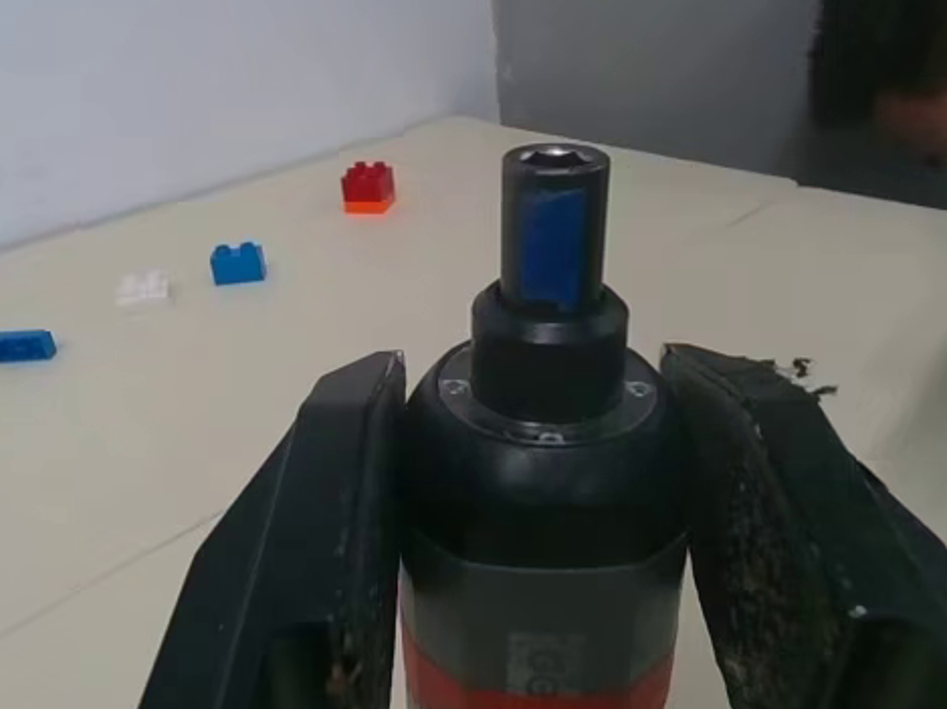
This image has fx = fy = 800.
object length the blue-marked stub	1.1 centimeters
